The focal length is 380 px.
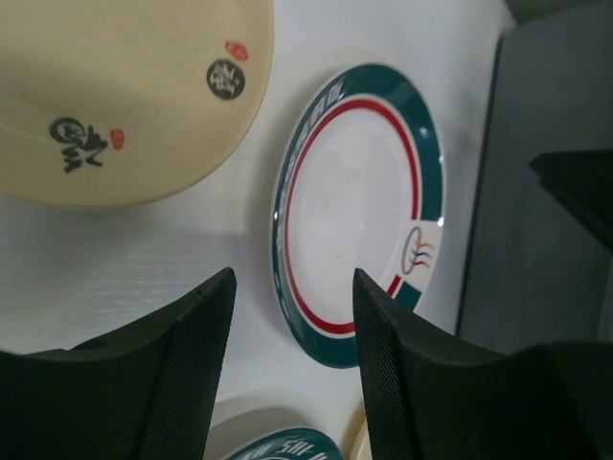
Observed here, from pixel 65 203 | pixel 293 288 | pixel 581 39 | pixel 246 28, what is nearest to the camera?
pixel 65 203

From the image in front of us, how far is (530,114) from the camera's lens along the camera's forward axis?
15.49 inches

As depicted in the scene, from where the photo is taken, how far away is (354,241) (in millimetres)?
269

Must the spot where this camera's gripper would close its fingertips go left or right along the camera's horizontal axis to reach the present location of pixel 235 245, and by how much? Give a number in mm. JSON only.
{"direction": "left", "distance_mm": 30}

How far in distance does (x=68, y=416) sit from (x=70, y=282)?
102mm

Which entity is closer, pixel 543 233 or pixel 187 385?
pixel 187 385

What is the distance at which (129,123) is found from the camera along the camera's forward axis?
141 mm

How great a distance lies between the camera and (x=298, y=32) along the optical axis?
0.203m

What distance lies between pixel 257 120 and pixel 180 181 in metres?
0.060

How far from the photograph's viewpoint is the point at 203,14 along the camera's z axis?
156mm

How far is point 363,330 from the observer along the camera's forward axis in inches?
4.30

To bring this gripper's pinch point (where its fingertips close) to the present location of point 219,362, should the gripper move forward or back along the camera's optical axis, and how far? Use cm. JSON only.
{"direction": "back", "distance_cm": 2.8}

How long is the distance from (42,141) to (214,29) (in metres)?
0.083

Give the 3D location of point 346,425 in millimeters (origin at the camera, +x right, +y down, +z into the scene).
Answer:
(31, 152, 297)

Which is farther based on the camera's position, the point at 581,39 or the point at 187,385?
the point at 581,39

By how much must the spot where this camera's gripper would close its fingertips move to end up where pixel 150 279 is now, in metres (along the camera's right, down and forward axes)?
(-0.060, 0.003, 0.010)

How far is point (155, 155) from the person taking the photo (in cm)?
14.7

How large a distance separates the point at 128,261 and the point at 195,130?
0.060 m

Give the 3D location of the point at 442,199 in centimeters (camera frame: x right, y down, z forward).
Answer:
(11.8, -2.9, 32.6)

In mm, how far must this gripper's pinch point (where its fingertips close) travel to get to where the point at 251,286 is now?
59

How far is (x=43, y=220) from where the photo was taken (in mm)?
128

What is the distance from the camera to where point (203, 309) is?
10.2 cm

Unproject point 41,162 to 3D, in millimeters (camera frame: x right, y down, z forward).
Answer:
(-85, -23, 119)

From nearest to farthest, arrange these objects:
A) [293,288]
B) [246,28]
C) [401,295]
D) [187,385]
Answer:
[187,385], [246,28], [293,288], [401,295]

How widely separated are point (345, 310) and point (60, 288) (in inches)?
7.18

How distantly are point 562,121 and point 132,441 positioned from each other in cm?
44.0

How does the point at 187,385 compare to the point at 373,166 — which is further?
the point at 373,166
